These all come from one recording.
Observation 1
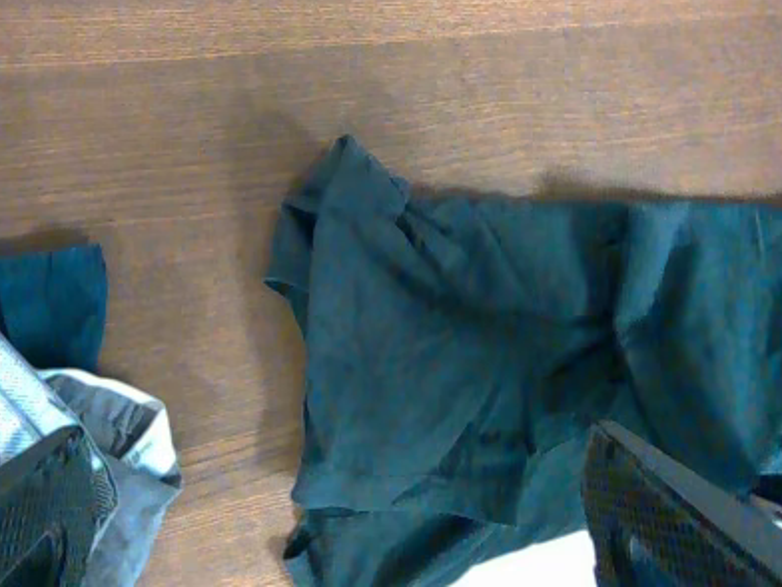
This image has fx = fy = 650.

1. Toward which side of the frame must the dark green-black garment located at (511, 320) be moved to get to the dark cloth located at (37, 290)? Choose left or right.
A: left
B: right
A
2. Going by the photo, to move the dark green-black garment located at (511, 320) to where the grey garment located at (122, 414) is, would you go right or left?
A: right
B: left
B
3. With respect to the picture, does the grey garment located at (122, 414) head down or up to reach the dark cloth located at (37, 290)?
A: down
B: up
B
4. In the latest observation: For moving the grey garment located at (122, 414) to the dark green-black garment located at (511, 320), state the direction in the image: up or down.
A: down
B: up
B
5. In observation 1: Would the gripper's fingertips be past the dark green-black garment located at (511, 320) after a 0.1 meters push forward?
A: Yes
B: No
B
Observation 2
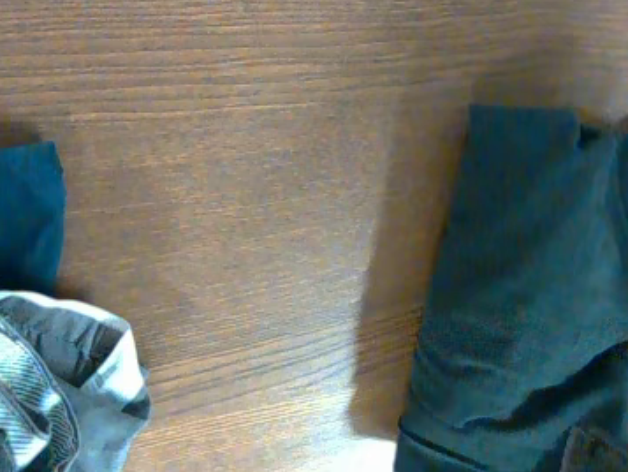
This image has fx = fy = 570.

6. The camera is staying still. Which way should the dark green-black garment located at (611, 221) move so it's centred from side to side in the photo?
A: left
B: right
A
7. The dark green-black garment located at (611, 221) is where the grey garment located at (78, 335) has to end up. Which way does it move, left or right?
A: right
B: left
A
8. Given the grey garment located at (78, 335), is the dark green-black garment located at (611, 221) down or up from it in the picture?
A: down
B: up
B
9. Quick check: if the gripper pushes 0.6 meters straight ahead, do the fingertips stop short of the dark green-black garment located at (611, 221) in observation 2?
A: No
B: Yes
A
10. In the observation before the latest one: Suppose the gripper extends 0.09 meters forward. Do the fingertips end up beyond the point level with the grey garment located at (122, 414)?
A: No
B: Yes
A
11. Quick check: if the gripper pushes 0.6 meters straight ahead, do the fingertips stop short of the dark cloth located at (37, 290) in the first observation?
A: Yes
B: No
B
